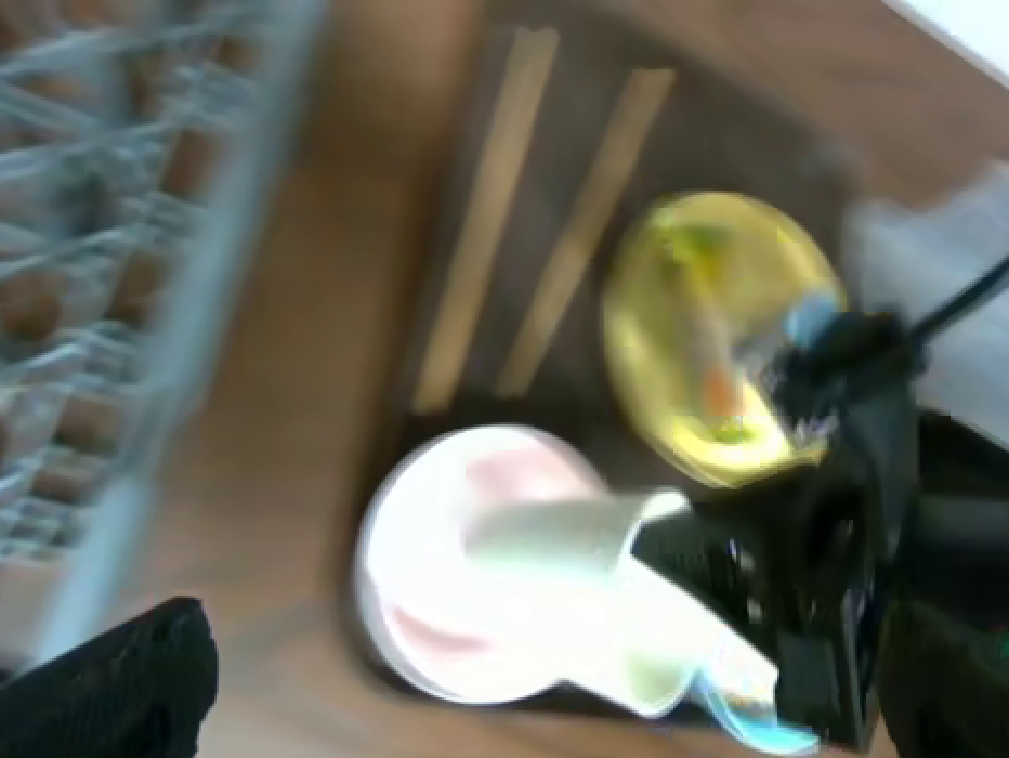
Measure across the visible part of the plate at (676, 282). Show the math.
Physical size ≈ 18.4 cm
Opposite edges: (696, 480), (740, 196)
Size in the image = √((740 - 696)² + (480 - 196)²) = 287 px
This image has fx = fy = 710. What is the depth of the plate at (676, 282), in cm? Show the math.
Depth = focal length × physical size / size in the image = 710 × 18.4 / 287 = 45.5 cm
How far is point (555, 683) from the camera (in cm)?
36.8
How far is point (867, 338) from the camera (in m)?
0.219
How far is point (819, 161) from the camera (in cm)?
51.1
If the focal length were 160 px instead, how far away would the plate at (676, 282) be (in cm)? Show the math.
Depth = focal length × physical size / size in the image = 160 × 18.4 / 287 = 10.3 cm
